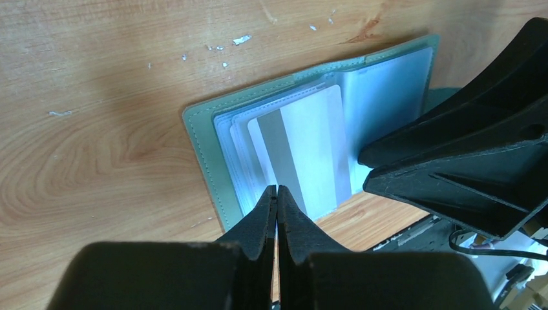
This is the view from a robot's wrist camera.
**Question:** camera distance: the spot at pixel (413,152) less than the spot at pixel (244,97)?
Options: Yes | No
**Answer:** No

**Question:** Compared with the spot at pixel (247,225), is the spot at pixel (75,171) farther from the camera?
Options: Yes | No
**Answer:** Yes

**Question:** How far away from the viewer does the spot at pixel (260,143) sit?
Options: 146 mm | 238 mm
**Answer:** 146 mm

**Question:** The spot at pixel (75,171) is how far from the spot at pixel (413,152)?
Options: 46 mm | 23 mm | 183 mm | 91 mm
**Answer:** 183 mm

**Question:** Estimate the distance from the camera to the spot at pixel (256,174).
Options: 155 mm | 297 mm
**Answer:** 155 mm

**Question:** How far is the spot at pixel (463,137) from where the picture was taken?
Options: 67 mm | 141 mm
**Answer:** 141 mm

